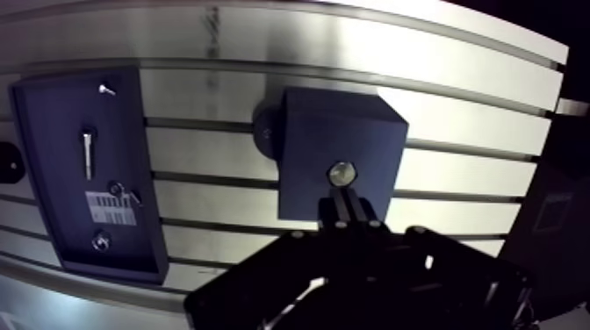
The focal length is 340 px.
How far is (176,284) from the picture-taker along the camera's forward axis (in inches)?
13.65

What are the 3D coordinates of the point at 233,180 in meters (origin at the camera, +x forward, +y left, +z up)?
(0.295, 0.042, -0.010)

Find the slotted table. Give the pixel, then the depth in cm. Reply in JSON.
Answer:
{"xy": [475, 132], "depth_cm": 26.7}

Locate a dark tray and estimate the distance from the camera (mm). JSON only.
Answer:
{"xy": [53, 237], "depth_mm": 288}

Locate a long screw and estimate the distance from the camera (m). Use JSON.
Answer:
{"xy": [88, 151], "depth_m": 0.257}

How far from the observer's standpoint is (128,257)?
0.32m

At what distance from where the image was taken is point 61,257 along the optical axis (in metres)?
0.30

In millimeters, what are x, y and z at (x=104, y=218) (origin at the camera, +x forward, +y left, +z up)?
(300, 176, -50)

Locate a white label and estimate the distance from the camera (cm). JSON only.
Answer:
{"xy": [110, 208], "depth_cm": 29.4}

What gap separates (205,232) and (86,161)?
0.13m

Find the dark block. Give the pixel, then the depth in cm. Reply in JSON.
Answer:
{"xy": [320, 132], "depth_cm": 19.5}

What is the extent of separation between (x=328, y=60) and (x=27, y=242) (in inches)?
15.93

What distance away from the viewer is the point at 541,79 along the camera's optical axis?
242mm

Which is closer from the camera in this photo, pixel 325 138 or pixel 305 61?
pixel 325 138

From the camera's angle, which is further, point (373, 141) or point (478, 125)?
point (478, 125)

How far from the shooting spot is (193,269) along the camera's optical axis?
0.34 metres

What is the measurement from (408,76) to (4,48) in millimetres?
367

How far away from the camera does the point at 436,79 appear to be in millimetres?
247

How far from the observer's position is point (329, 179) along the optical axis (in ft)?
0.68

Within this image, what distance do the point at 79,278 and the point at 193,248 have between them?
7.12 inches

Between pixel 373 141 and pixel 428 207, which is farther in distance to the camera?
pixel 428 207

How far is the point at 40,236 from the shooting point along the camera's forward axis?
32.6 cm
